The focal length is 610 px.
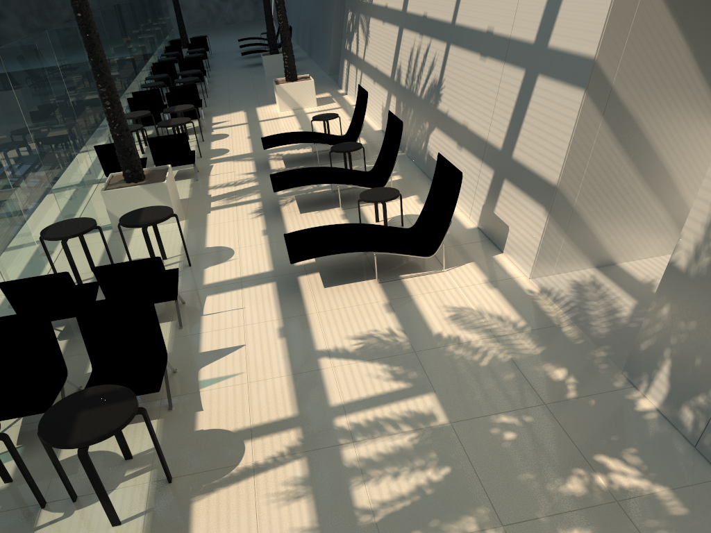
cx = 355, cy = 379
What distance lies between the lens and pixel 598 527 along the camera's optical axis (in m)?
4.00

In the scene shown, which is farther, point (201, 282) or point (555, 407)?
point (201, 282)

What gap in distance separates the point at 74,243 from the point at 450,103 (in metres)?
6.16

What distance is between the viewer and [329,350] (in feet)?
20.0

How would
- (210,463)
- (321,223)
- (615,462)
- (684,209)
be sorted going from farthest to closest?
1. (321,223)
2. (684,209)
3. (210,463)
4. (615,462)

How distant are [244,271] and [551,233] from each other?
149 inches

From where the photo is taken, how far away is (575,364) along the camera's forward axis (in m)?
5.49

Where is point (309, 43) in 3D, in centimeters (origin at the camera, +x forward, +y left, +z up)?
(2401, 183, 1332)

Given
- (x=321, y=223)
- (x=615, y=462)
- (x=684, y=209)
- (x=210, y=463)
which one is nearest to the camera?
(x=615, y=462)

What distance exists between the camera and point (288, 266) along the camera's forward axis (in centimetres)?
786

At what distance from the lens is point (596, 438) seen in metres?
4.68

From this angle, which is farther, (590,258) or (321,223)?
(321,223)

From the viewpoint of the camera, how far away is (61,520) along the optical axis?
4.54 meters

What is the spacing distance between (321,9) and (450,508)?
21.9 m

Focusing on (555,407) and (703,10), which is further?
(703,10)

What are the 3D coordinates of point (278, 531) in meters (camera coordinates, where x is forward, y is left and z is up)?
(4.24, 0.54, -1.07)

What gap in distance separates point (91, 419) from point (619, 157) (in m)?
5.65

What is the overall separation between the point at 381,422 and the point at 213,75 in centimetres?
2151

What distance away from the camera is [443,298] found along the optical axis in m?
6.76

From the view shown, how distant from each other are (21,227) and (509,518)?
239 inches

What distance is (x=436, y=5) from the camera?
9.86 meters

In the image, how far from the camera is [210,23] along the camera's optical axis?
40.5 m

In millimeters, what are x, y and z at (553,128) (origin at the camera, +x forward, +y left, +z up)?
(6403, -2090, 2650)
